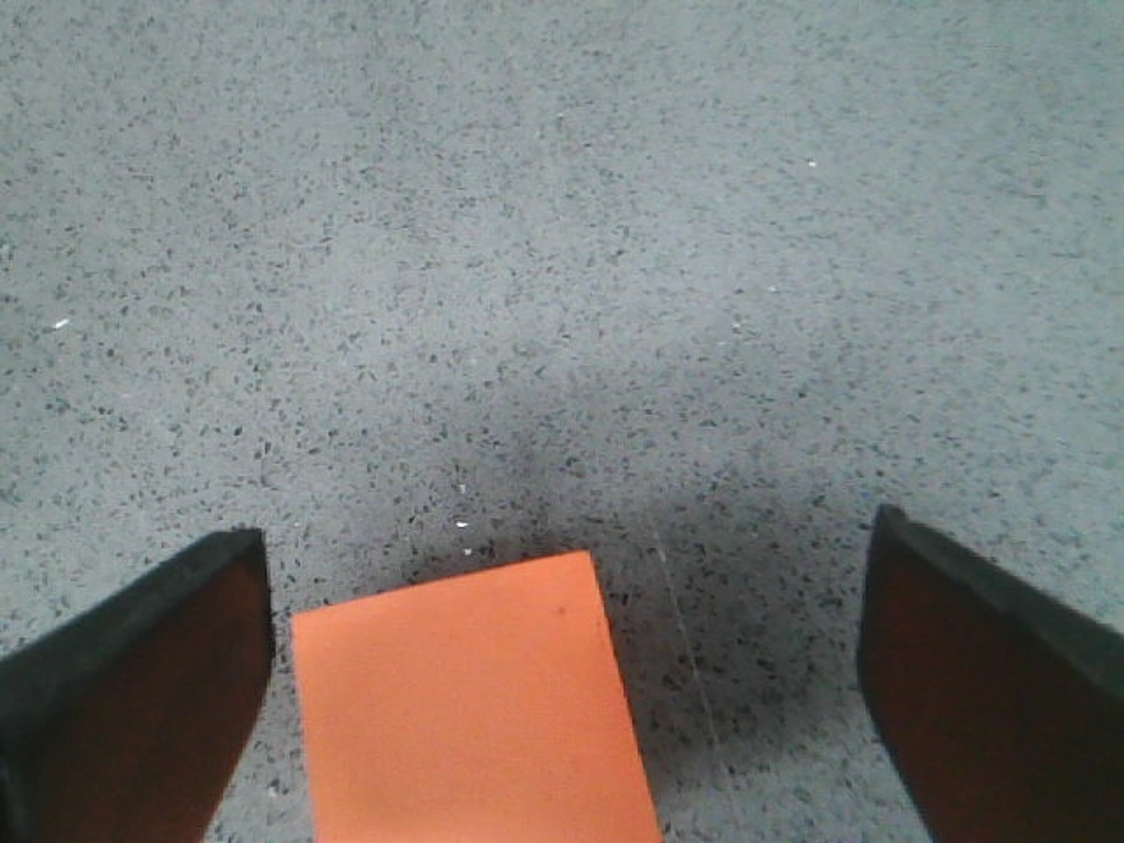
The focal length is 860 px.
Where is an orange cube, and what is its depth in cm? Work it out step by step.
Position in the image: (471, 705)
Endpoints: (307, 760), (625, 694)
Size in pixels = √((625 - 307)² + (760 - 694)²) = 325 px
Real size ≈ 6.0 cm
Depth = focal length · real size / size in pixels = 860 · 6.0 / 325 = 15.9 cm
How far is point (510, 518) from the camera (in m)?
0.241
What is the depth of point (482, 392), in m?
0.256
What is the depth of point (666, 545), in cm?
24.1
